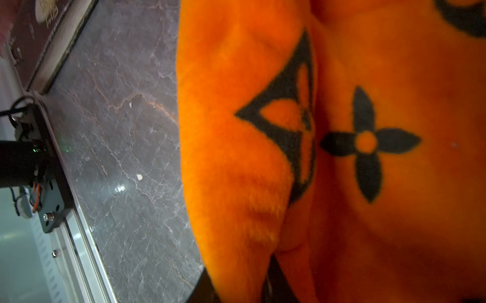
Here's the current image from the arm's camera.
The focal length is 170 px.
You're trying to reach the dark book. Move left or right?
left
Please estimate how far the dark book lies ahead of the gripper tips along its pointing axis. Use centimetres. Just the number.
23.5
